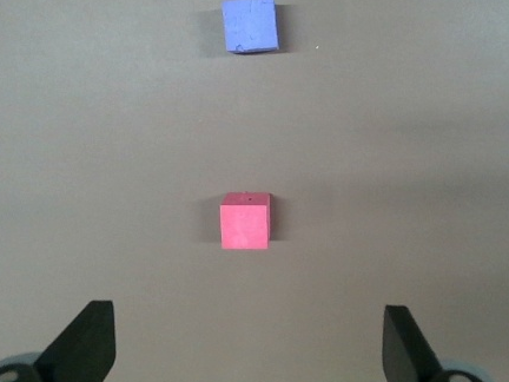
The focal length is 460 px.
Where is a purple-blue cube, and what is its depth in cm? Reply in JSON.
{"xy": [250, 24], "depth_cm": 53.8}
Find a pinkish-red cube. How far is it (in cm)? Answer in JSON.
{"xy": [246, 223], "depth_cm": 58.5}
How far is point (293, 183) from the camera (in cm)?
63.3
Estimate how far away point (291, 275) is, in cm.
65.8
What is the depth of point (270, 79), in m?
0.608
